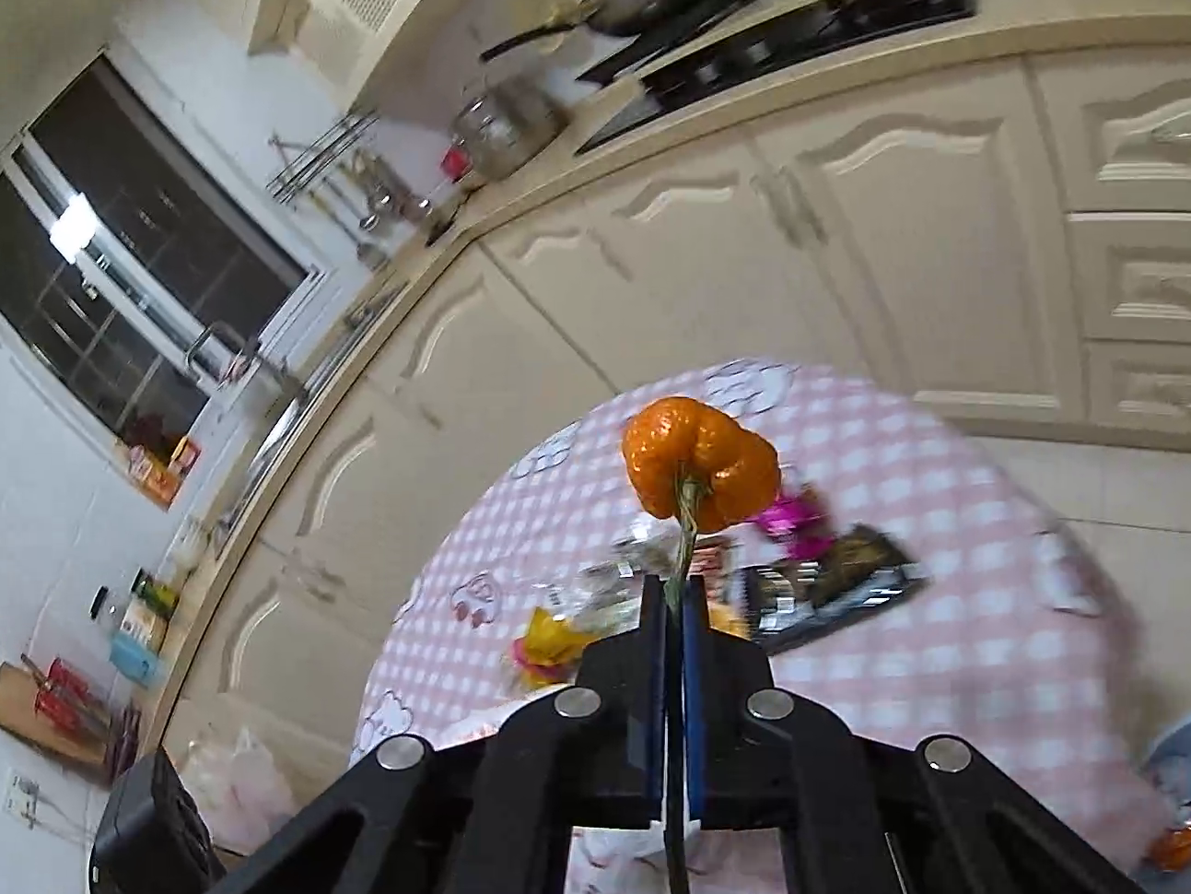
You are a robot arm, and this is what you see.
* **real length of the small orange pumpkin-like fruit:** 0.038 meters.
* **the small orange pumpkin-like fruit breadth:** 0.026 meters.
